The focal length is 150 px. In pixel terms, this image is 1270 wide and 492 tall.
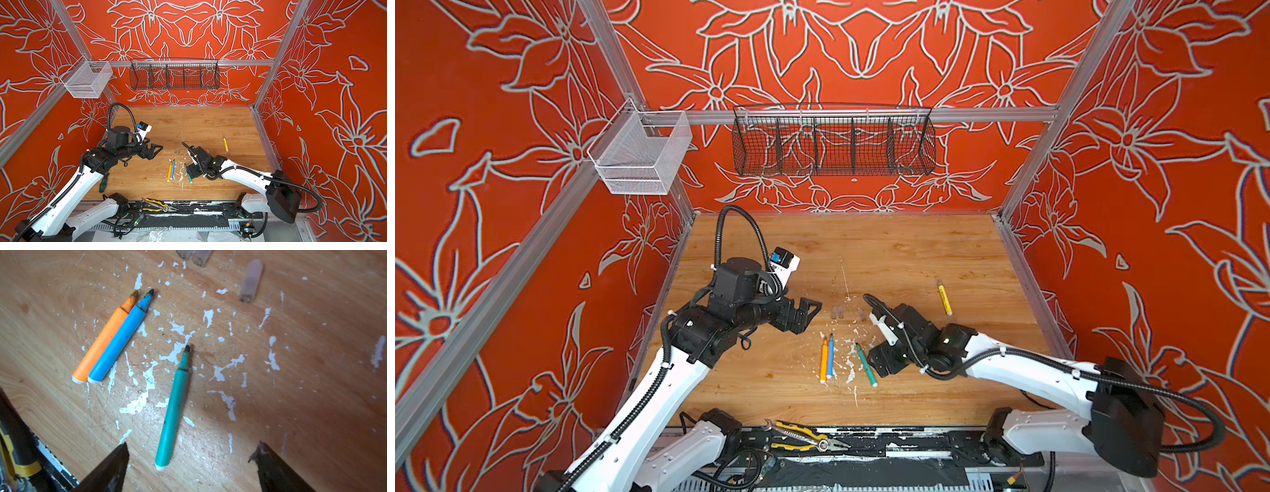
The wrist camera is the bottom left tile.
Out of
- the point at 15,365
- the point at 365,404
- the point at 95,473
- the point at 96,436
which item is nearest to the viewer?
the point at 95,473

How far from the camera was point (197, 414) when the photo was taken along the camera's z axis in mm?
167

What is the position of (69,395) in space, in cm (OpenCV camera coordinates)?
(-15.9, 2.8, 19.5)

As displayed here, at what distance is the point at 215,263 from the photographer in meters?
0.166

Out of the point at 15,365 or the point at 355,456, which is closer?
the point at 355,456

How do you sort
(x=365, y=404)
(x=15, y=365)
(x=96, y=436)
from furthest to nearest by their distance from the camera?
(x=15, y=365), (x=96, y=436), (x=365, y=404)

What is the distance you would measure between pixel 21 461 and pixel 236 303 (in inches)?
12.21

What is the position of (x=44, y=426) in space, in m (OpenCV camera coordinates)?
(-0.195, 0.067, 0.200)

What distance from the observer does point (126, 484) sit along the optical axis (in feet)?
0.587

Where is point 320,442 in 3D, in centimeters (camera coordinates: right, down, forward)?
(12.0, 6.3, 14.7)

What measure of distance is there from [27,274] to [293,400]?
1.239 feet

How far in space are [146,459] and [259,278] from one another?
0.222m

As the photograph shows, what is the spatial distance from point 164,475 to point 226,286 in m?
0.206

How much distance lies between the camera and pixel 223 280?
0.538 feet

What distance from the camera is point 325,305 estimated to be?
0.147 meters

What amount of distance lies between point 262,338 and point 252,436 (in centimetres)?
9.4

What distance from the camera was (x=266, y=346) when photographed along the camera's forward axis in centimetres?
15.6

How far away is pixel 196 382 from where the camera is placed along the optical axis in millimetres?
168

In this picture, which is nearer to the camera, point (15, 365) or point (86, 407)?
point (86, 407)

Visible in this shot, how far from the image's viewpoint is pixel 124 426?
181mm

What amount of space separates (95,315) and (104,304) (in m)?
0.018

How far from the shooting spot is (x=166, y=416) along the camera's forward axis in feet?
0.525

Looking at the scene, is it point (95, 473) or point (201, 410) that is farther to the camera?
point (201, 410)
